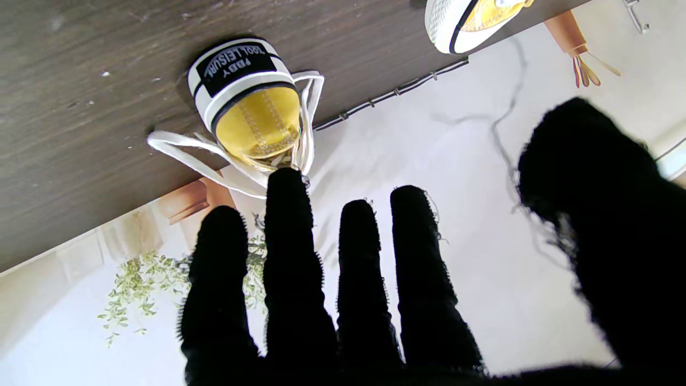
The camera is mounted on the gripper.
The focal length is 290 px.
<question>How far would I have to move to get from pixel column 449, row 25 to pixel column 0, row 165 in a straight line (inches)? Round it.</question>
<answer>12 inches</answer>
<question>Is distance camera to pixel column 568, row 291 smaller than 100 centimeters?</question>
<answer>yes</answer>
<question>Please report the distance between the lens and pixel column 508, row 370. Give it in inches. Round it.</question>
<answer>18 inches</answer>
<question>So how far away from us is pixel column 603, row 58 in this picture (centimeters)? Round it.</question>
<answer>48 centimeters</answer>
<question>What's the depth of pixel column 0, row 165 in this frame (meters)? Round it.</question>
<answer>0.17 meters</answer>
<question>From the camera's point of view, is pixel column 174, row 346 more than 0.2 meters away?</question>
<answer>yes</answer>
